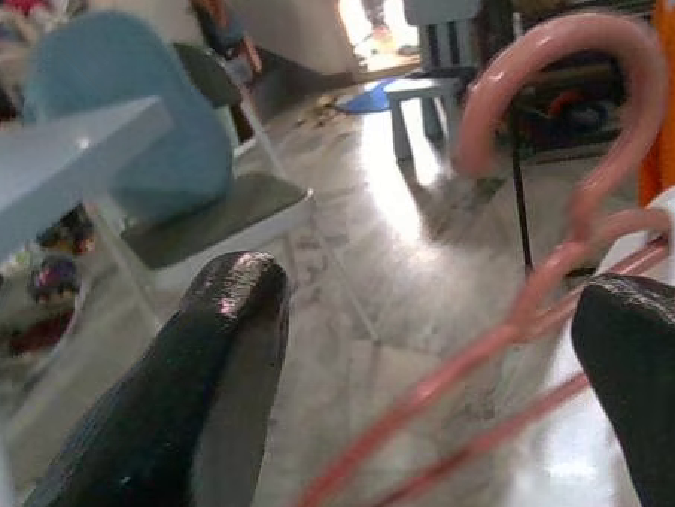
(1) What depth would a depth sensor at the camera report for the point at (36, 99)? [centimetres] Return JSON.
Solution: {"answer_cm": 122.9}
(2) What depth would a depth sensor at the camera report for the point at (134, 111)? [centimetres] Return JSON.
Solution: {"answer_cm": 84.7}
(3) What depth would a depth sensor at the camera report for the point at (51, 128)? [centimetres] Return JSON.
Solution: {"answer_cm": 90.1}
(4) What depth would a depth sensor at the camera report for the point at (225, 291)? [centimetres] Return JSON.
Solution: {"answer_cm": 8.6}
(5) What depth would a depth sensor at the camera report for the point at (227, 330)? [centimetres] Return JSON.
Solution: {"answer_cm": 7.7}
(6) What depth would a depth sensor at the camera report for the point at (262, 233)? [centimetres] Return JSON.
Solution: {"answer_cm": 119.8}
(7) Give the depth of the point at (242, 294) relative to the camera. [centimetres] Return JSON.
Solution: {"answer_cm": 8.6}
